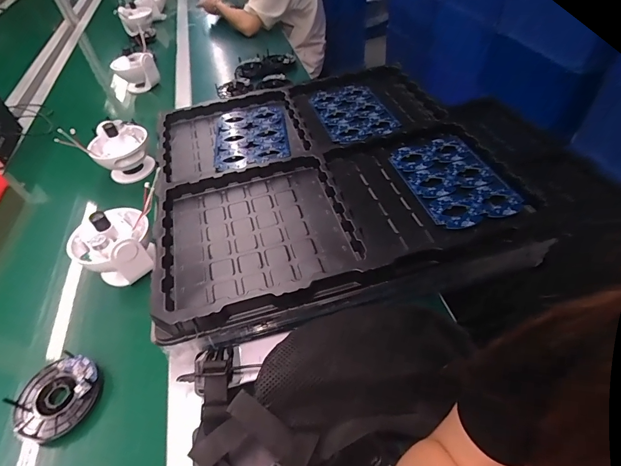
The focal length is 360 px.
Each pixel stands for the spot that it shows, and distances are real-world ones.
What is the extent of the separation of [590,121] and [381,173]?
135.9cm

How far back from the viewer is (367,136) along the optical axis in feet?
2.22

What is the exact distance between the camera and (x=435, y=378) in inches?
16.95

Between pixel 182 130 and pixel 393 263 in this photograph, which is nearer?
pixel 393 263

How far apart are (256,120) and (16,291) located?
0.65m

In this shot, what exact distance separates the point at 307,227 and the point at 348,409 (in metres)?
0.25

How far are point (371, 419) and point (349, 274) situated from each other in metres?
0.17

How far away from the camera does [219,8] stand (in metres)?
1.32

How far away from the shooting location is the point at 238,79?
1002 mm

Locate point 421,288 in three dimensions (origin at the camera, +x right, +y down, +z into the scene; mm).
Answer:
(156, 77, 499)

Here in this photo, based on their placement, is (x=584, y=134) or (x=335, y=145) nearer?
(x=335, y=145)

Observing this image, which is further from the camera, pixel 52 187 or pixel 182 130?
pixel 52 187

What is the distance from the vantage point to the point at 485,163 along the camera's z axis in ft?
1.95

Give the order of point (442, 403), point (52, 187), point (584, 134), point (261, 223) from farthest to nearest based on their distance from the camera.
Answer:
point (584, 134) → point (52, 187) → point (261, 223) → point (442, 403)

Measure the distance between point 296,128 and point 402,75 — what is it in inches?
12.55

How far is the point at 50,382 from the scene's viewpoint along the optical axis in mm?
467

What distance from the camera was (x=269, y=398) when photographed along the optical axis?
0.38 m

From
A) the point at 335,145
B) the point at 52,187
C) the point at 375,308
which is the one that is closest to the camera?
the point at 375,308

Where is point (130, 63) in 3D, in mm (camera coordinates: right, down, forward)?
(-512, -482, 1009)

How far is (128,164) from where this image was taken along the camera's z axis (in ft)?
2.42

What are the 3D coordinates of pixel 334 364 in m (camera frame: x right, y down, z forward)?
(0.028, 0.154, 0.418)

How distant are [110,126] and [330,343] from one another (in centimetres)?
62.8

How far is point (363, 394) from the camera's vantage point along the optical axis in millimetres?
405
